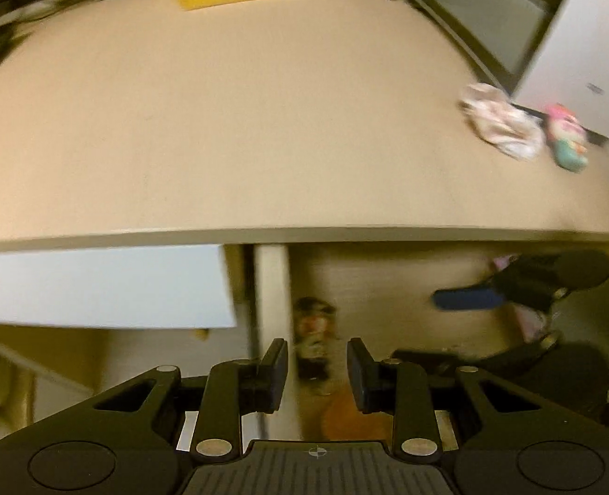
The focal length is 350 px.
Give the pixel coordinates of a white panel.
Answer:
(82, 285)

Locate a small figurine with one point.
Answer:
(315, 341)

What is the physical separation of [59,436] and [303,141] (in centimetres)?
22.6

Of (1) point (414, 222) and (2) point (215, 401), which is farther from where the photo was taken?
(1) point (414, 222)

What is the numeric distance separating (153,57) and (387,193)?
0.876 feet

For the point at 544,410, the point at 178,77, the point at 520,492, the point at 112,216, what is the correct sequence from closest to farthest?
the point at 520,492 < the point at 544,410 < the point at 112,216 < the point at 178,77

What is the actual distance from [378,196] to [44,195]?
236mm

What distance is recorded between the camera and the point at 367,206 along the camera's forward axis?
0.217 m

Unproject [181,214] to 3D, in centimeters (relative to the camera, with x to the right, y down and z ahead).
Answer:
(-7.4, -2.0, 19.7)

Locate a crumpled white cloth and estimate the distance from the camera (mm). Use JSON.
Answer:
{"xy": [501, 124], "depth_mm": 247}

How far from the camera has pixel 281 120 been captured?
24.7 centimetres

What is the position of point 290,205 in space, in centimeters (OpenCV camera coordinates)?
(-0.9, -2.6, 20.9)

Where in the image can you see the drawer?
(389,281)

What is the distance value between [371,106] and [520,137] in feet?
0.452

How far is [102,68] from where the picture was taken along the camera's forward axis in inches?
10.69

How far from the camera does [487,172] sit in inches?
9.85

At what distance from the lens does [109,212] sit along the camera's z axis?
19.2 centimetres

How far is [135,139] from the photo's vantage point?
225 millimetres

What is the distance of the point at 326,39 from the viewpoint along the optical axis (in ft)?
1.082

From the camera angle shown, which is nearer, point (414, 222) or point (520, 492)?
point (520, 492)

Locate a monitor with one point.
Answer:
(477, 5)

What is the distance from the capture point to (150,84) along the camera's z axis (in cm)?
26.0
